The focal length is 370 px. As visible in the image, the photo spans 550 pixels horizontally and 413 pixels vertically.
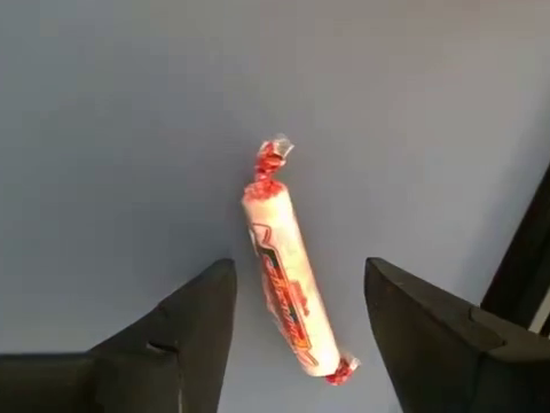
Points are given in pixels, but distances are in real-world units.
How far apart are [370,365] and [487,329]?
0.238 ft

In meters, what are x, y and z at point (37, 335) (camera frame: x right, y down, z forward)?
(-0.059, 0.032, 0.090)

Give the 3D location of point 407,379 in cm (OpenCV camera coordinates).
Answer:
(2.7, 3.5, 7.5)

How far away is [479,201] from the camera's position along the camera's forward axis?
12.4cm

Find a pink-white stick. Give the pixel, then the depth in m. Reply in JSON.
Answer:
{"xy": [289, 273], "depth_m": 0.096}

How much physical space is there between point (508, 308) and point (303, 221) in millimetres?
91

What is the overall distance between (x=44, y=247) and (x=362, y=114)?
3.41 inches

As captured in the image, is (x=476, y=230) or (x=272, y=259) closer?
(x=272, y=259)

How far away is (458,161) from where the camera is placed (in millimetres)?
116

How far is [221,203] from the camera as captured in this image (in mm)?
96

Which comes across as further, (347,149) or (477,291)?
(477,291)

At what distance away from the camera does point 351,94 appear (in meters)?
0.10

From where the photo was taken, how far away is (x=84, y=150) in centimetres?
8.1

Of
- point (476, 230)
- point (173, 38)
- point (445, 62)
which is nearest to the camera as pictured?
point (173, 38)

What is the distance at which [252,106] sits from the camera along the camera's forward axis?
0.09 meters

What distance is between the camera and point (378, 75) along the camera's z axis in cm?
9.9

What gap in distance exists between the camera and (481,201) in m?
0.12

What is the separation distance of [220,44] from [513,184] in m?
0.10
